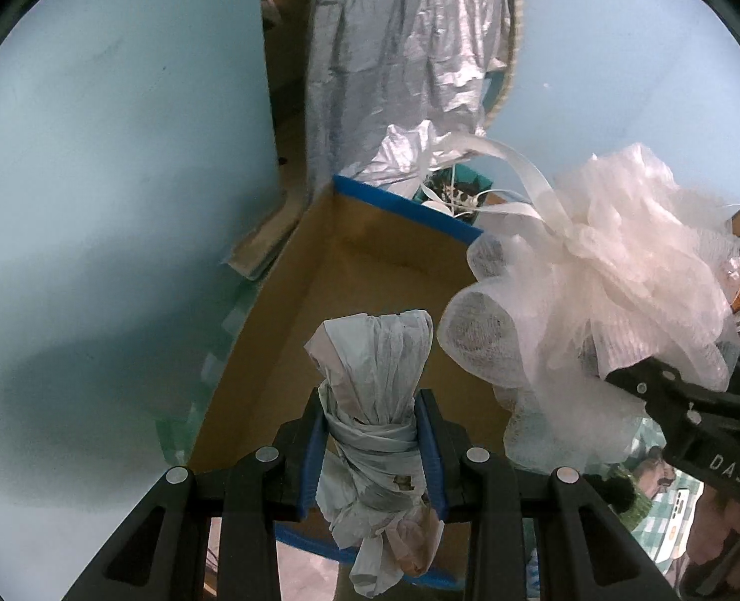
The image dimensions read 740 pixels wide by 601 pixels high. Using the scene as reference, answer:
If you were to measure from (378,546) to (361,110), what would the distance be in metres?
0.39

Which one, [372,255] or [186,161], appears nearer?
[186,161]

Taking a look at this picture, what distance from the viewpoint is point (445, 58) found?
0.32 m

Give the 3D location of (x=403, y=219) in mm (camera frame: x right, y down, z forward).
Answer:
(33, -80, 292)

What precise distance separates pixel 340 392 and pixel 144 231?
20.2cm

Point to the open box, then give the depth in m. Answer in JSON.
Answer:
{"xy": [372, 261], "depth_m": 0.365}

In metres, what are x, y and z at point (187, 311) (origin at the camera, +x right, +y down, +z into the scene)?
(-0.191, 0.009, 0.279)

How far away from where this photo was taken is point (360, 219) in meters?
0.32

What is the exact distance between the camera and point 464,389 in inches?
12.54

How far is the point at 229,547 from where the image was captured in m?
0.04

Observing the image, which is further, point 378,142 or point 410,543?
point 378,142

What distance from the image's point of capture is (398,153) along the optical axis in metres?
0.44

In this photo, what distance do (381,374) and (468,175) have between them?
4.584 feet

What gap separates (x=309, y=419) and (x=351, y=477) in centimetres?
4.0

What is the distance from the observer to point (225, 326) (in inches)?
12.42

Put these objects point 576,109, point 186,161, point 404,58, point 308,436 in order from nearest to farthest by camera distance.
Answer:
1. point 308,436
2. point 186,161
3. point 404,58
4. point 576,109

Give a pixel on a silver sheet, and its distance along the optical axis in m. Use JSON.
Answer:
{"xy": [407, 66], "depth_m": 0.314}

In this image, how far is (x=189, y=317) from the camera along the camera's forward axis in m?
0.28

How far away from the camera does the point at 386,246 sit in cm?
34.2
